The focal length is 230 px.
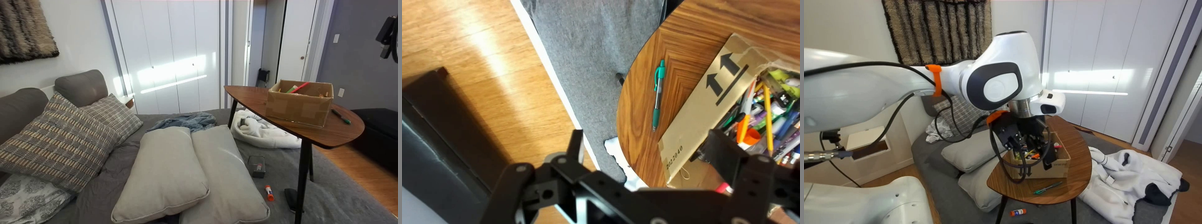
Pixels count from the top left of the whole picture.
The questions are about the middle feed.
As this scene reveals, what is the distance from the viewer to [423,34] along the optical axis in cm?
128.8

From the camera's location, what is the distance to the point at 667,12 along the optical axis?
2.357 feet

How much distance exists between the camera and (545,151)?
1.806 m

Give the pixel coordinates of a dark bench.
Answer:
[439, 140]

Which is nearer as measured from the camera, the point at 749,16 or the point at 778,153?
the point at 749,16

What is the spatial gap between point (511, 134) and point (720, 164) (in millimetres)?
1762

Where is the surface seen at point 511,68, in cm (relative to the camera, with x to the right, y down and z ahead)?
(-55.7, -27.6, 140.2)

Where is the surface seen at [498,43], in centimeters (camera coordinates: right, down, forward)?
(-60.0, -40.0, 131.2)

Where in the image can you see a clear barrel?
(657, 93)

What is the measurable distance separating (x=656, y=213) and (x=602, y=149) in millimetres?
1094

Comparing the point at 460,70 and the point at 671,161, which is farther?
the point at 460,70

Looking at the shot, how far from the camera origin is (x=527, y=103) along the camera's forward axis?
1.547 meters

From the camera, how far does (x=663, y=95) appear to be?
397 millimetres

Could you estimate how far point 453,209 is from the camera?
1.575 meters

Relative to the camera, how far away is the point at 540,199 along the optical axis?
4.45 inches

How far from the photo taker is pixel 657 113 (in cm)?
40.9

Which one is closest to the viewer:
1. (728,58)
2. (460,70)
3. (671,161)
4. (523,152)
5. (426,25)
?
(728,58)

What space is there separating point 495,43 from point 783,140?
1382mm

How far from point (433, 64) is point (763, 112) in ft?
5.497
